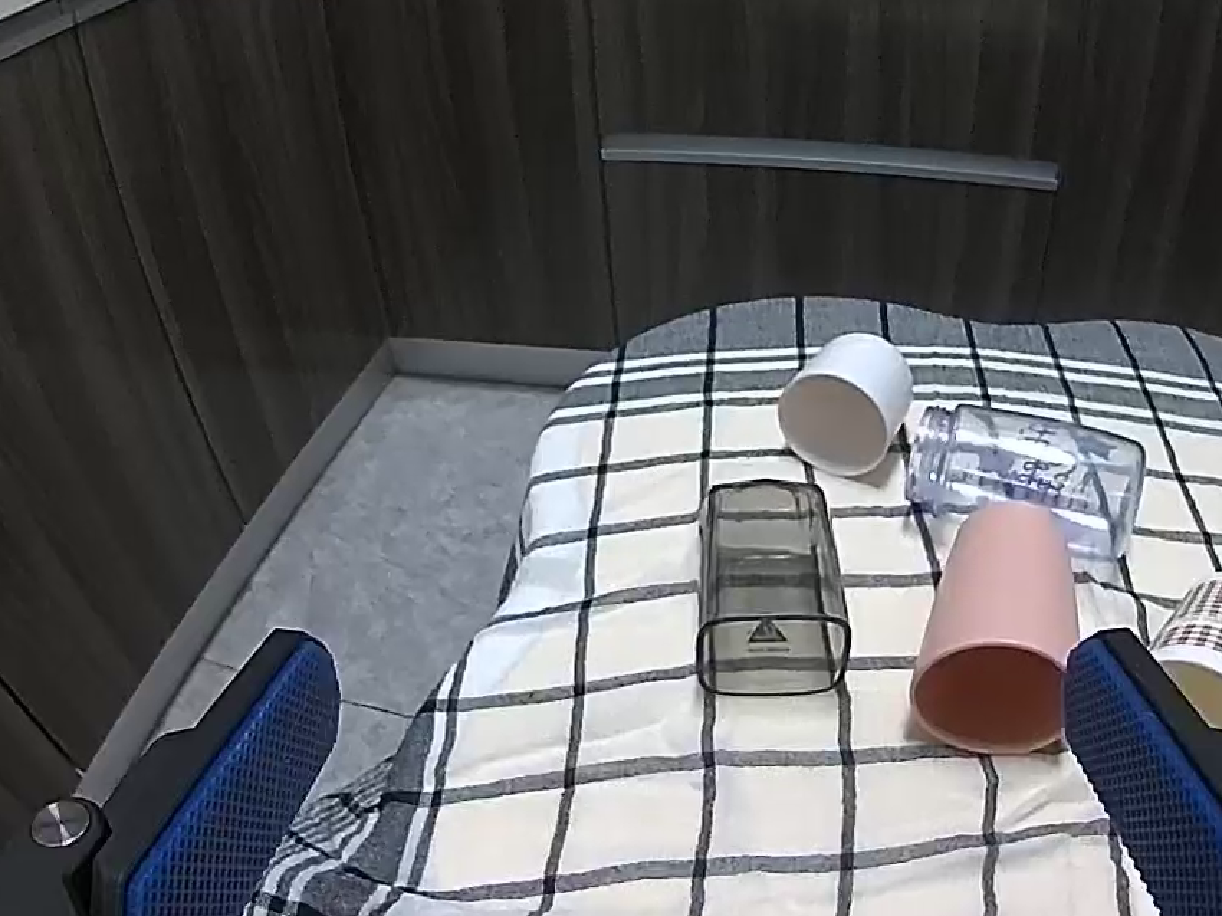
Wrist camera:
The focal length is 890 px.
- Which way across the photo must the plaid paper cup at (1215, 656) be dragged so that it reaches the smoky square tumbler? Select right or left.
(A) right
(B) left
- B
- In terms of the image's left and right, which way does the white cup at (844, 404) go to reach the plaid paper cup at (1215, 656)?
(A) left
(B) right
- B
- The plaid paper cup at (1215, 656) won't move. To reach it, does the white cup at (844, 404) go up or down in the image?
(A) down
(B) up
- A
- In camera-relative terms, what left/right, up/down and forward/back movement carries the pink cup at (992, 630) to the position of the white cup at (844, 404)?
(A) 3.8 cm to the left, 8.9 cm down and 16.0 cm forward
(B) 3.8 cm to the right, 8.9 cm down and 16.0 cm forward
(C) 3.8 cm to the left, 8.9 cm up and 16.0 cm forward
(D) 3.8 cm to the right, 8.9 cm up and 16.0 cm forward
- C
